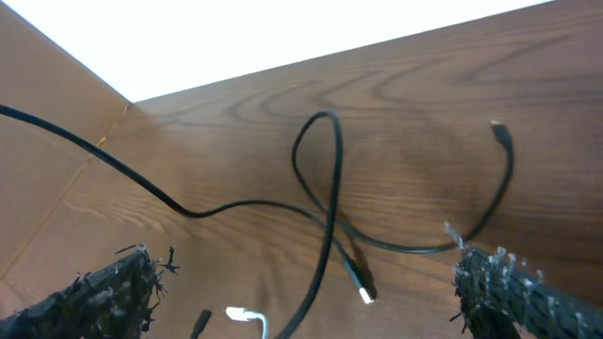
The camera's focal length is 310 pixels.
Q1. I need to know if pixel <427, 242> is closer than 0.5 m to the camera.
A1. Yes

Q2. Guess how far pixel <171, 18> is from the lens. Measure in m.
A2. 0.570

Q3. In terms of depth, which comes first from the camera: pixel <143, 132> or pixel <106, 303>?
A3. pixel <106, 303>

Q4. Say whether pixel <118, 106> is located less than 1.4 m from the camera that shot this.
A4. Yes

